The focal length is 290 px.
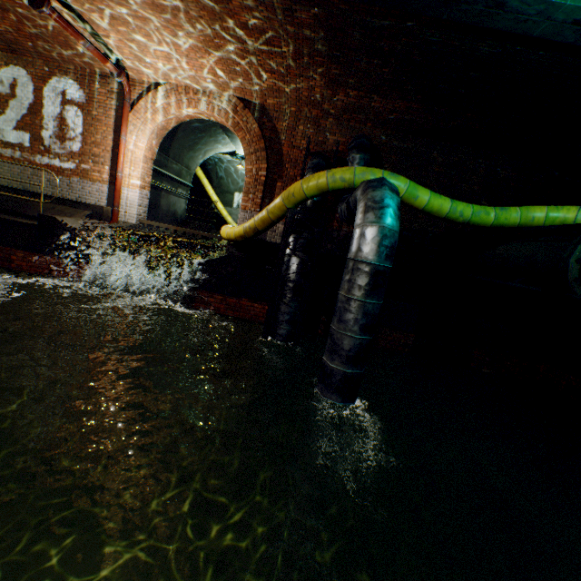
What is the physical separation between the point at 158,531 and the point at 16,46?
12.8 metres

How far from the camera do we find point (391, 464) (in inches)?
296

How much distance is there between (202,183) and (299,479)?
1678 centimetres

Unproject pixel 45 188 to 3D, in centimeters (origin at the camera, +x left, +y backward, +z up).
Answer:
(763, -906, 319)

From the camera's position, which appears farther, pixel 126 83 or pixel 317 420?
pixel 126 83

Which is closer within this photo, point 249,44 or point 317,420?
point 317,420

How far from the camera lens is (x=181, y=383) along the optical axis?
7.45m

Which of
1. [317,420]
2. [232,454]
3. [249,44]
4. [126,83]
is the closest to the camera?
[317,420]

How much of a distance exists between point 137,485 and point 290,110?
10188 millimetres

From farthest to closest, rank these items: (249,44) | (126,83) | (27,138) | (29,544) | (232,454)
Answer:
(27,138), (126,83), (232,454), (249,44), (29,544)

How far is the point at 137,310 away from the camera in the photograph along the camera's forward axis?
24.3ft

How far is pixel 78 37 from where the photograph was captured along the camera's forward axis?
249 inches

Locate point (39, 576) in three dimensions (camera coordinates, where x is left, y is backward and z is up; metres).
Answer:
(3.91, -4.52, -4.46)

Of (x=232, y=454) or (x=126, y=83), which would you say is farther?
(x=126, y=83)

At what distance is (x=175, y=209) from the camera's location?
519 inches

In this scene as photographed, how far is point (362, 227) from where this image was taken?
3811mm

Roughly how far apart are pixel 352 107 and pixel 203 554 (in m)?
10.5

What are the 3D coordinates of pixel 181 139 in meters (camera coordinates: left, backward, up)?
(4.26, -11.32, 5.89)

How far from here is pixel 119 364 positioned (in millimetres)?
7664

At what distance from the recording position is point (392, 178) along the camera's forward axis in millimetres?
5297

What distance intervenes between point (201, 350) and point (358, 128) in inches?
296

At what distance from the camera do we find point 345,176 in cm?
535

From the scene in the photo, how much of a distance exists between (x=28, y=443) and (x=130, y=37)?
32.0 feet
